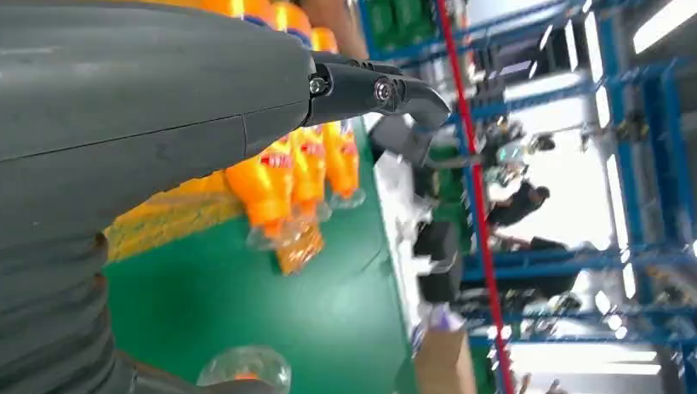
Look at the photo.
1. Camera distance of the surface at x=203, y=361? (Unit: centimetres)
36
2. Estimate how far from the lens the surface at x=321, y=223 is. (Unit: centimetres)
61
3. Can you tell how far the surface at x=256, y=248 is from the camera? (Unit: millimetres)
453
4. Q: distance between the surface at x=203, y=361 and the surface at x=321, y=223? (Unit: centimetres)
29
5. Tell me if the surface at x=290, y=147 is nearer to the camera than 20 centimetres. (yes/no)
no
